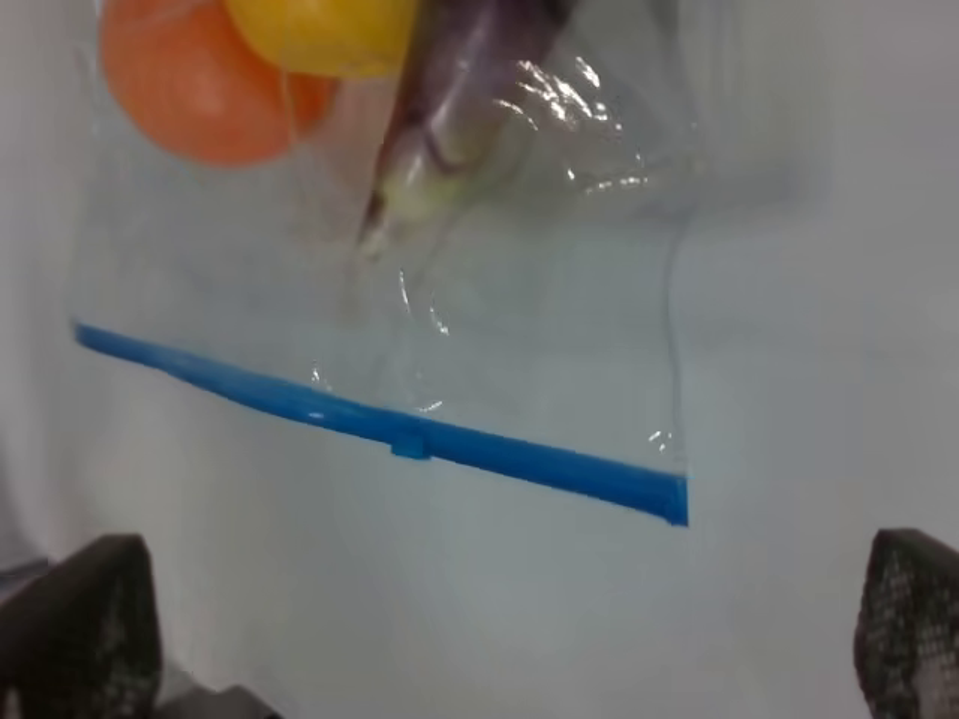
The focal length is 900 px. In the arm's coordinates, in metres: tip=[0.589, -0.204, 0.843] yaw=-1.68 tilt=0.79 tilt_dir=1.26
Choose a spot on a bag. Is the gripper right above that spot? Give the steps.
Bag: pixel (510, 300)
Going straight down, the gripper lands at: (903, 393)
Offset right in the picture ≈ -0.127 m
Offset up in the picture ≈ 0.006 m
Picture right, in the arm's axes = (cos(yaw), sin(yaw)) = (cos(-1.68), sin(-1.68)) = (-0.109, -0.994)
Picture up, in the arm's axes = (-sin(yaw), cos(yaw)) = (0.994, -0.109)
Move = offset right × picture right + offset up × picture up = -0.127 × (-0.109, -0.994) + 0.006 × (0.994, -0.109) = (0.020, 0.126) m
Goal = tip + move = (0.589, -0.204) + (0.020, 0.126) = (0.609, -0.078) m
Distance to move = √(0.020² + 0.126²) = 0.128 m
Lined up (within 0.02 m)? 0.128 ≥ 0.02, so no
